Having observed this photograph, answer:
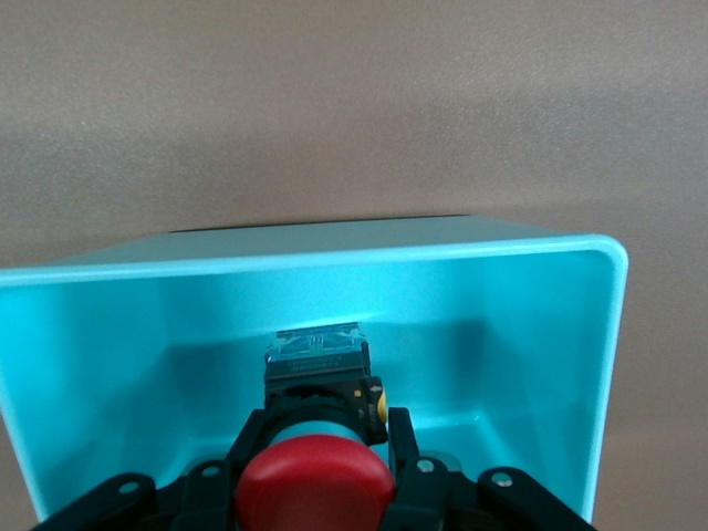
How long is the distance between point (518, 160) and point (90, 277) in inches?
5.56

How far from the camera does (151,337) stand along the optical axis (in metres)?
0.158

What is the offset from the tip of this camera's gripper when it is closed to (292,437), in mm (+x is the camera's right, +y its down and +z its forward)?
(-6, -21, -59)

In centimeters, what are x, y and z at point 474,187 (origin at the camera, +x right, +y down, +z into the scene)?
(4.4, -3.1, 16.1)

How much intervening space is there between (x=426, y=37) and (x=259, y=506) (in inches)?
5.86

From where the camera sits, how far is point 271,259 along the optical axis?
91mm

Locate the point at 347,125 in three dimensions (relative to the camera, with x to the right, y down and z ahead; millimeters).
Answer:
(-3, -51, 152)

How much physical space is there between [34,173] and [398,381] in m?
0.158

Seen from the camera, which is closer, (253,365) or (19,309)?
(19,309)

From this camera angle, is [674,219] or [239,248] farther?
[674,219]

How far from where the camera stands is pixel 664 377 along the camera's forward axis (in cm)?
18.9

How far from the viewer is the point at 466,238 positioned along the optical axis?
0.101 metres

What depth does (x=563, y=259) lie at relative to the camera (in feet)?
0.369

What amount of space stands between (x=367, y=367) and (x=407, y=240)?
0.182ft

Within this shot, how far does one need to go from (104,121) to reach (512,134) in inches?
5.70

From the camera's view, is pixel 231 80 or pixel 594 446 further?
pixel 231 80

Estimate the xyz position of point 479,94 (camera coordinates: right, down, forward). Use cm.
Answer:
(4.3, -6.2, 15.1)

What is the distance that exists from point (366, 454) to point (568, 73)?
143mm

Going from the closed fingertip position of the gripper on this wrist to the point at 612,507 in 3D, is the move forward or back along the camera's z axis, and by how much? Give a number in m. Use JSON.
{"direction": "forward", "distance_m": 0.044}

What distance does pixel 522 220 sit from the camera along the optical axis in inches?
6.50

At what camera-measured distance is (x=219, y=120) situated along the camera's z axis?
0.149 metres

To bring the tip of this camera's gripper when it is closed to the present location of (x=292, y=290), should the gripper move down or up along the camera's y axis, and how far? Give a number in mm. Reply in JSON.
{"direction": "up", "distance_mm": 54}

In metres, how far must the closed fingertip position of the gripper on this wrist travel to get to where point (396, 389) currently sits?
0.034

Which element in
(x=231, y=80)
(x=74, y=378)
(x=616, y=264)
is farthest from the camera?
(x=231, y=80)

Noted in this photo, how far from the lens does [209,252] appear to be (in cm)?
10.1

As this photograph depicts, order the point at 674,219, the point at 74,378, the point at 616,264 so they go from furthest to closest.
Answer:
1. the point at 674,219
2. the point at 74,378
3. the point at 616,264

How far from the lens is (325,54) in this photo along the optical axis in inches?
5.72
